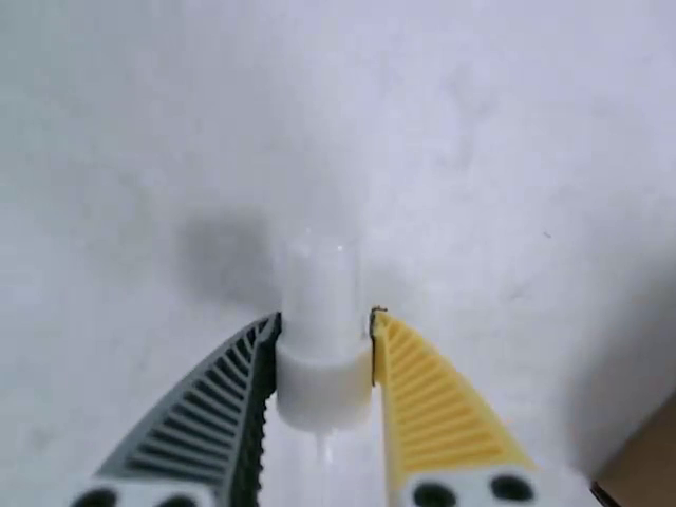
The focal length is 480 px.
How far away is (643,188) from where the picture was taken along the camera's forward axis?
0.520 ft

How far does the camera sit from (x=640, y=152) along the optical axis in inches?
6.13

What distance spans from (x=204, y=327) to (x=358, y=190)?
0.201 ft

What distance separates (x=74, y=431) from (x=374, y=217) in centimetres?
11.1

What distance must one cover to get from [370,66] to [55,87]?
3.31 inches

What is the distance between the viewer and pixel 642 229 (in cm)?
16.0

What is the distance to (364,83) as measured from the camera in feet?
0.446

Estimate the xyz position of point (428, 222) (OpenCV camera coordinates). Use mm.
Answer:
(27, -11, 146)

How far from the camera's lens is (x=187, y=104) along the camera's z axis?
129 mm

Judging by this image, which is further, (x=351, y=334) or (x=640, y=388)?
(x=640, y=388)

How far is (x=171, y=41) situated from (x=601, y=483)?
20.4 cm

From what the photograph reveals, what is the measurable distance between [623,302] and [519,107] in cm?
7.6

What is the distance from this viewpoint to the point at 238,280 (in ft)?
0.462

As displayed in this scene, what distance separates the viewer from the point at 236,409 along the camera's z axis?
97mm

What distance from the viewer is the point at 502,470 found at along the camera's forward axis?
0.080 m

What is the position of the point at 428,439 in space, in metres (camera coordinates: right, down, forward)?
(0.017, 0.034, 0.090)

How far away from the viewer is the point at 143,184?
13.1 centimetres

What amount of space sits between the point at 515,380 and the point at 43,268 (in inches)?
5.86

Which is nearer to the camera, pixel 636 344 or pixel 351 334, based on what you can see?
pixel 351 334

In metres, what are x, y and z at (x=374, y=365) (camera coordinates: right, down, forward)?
(0.009, 0.028, 0.124)
